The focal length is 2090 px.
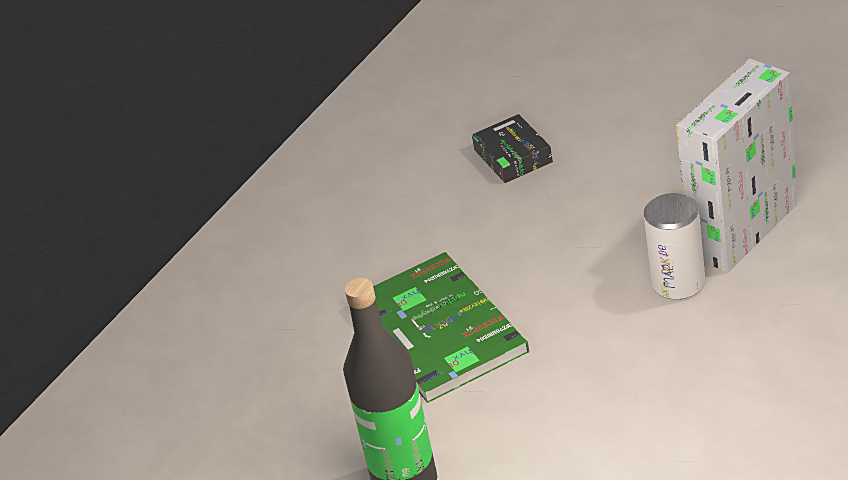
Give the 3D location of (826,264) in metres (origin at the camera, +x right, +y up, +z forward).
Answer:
(0.495, -0.030, 2.565)

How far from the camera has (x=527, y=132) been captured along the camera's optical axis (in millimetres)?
2811

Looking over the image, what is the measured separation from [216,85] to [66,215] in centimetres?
47.8

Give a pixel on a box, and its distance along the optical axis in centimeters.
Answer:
[740, 161], 250.6 centimeters

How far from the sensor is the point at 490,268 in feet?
8.72

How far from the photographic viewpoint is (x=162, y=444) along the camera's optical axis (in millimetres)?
2510

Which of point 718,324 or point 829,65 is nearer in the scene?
point 718,324

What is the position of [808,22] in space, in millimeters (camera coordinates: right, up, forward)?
(543, 307, 2947)

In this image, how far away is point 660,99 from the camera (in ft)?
9.40

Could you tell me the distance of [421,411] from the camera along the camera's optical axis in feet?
7.62

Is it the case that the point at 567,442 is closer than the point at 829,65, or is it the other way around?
the point at 567,442

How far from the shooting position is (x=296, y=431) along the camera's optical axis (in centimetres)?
249.0

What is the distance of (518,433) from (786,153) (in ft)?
1.64

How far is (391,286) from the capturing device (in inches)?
103.68

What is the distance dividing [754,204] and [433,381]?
1.495ft

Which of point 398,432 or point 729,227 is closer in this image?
point 398,432

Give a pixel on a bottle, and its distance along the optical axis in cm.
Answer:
[384,395], 226.2 cm

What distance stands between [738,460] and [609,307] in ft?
1.00

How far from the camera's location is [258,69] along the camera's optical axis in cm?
453.1
